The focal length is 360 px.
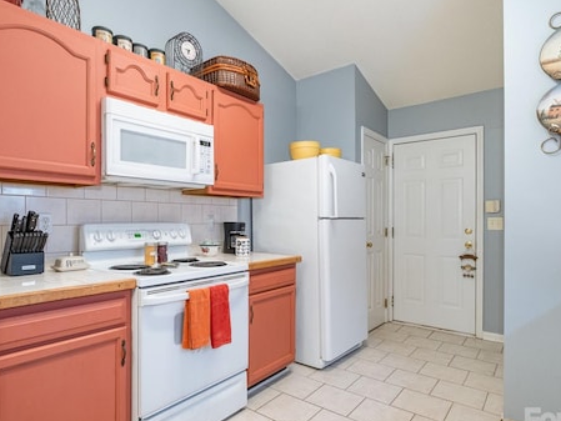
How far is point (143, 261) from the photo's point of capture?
224cm

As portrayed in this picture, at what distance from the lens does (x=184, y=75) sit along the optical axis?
2223mm

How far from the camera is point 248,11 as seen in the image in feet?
9.98

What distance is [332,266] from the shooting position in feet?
9.24

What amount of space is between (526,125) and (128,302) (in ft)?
7.19

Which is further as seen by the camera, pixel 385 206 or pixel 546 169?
pixel 385 206

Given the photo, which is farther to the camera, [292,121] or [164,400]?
[292,121]

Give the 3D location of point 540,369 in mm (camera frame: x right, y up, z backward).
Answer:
(1331, -819, -1943)

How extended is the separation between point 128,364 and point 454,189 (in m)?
3.43

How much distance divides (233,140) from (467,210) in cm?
251

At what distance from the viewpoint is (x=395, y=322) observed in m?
4.10

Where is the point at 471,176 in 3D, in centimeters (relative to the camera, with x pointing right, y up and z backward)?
(188, 33, -370)

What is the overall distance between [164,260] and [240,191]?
2.61 ft

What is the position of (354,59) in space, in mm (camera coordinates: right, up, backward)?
(678, 1419, -3437)

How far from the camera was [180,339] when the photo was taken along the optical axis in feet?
5.73

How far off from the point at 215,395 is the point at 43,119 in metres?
1.67

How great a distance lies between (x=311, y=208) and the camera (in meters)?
2.79

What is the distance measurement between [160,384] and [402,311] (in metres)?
3.12

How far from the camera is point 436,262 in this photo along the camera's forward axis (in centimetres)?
388

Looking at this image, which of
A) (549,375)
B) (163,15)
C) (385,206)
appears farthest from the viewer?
(385,206)

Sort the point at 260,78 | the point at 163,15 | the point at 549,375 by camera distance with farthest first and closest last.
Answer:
the point at 260,78 > the point at 163,15 > the point at 549,375

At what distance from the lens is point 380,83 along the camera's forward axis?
375 centimetres

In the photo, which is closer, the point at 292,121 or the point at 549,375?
the point at 549,375
